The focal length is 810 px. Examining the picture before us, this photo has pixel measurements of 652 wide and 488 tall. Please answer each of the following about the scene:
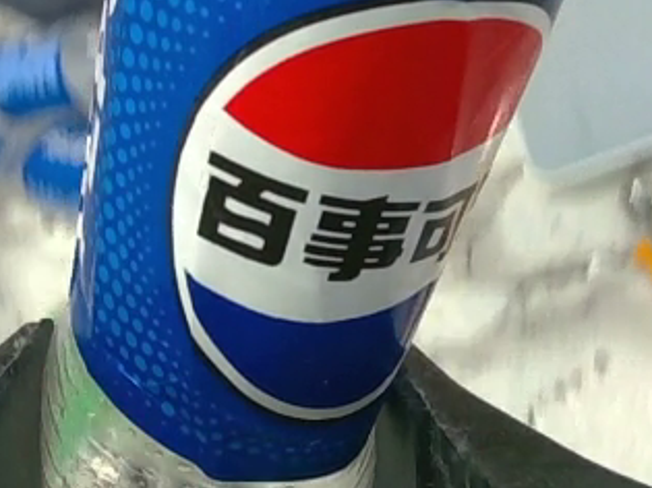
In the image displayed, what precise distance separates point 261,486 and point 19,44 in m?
0.449

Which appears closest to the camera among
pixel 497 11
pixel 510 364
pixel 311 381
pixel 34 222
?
pixel 497 11

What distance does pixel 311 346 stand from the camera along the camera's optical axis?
10.0 centimetres

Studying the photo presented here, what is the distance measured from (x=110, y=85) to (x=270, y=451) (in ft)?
0.176

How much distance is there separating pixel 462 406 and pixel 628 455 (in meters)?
0.226

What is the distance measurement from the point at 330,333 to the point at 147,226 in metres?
0.026

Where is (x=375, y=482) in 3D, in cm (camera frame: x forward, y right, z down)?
(13.1, 0.8, 3.8)

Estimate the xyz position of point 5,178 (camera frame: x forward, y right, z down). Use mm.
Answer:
(524, -214, -44)

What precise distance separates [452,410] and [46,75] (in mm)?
433

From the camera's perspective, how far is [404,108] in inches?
3.25

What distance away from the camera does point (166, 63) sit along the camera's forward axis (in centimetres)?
8.5

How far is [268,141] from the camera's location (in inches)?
3.31

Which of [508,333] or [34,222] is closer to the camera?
[508,333]

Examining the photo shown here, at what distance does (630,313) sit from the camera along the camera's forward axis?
0.314m

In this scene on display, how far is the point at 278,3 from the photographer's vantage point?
0.251ft

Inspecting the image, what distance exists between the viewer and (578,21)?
331 millimetres

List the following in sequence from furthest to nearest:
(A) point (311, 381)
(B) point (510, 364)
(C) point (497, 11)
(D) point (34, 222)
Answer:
(D) point (34, 222) > (B) point (510, 364) > (A) point (311, 381) > (C) point (497, 11)

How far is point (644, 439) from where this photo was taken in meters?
0.300

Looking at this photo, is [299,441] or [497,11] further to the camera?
[299,441]

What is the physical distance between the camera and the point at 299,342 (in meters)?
0.100

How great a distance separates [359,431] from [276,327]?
29 millimetres

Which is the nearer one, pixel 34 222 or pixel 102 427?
pixel 102 427

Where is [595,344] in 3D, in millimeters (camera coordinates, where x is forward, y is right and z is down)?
(318, 101, 38)
